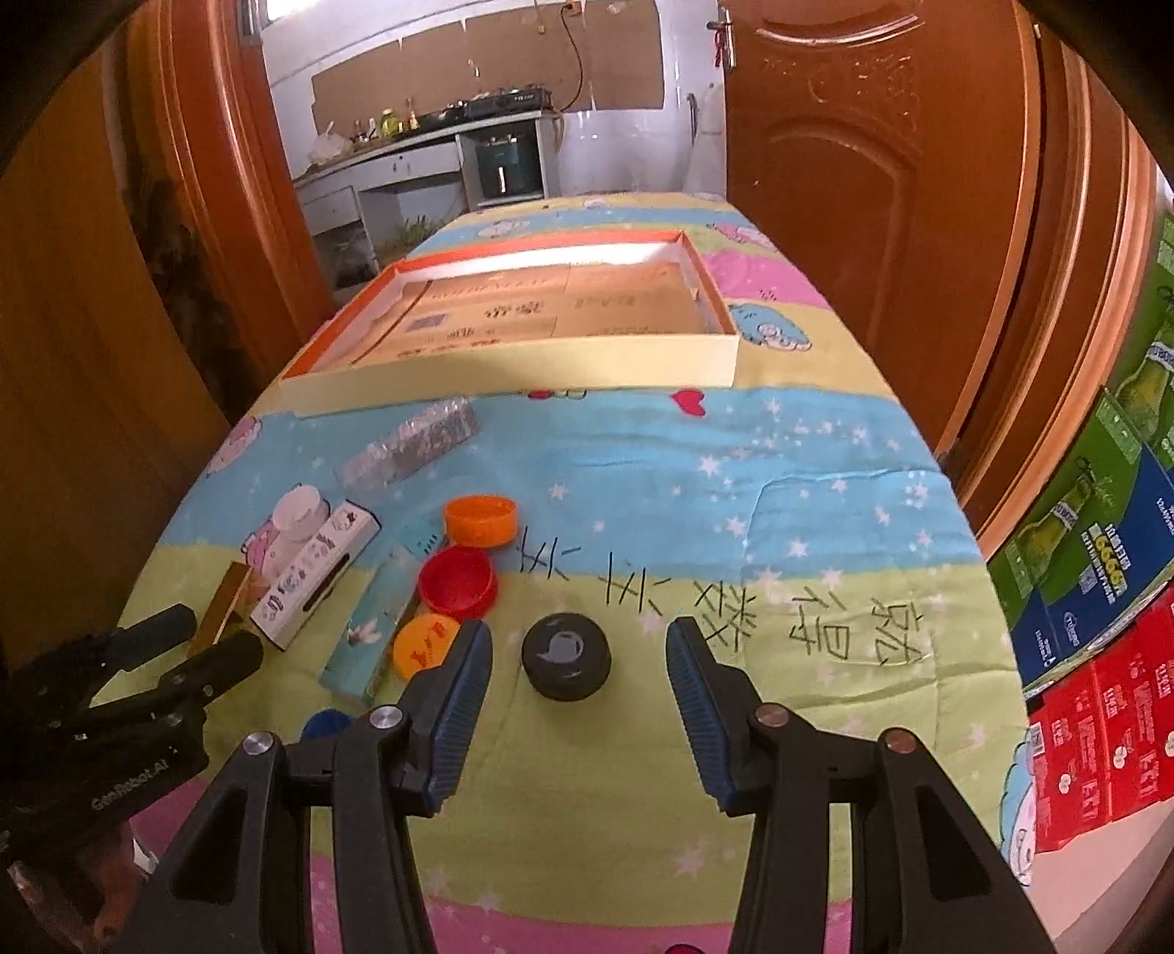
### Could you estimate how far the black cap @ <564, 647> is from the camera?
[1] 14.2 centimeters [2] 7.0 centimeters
[1] 14.2 centimeters

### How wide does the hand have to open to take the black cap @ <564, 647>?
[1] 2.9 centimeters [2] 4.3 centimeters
[1] 2.9 centimeters

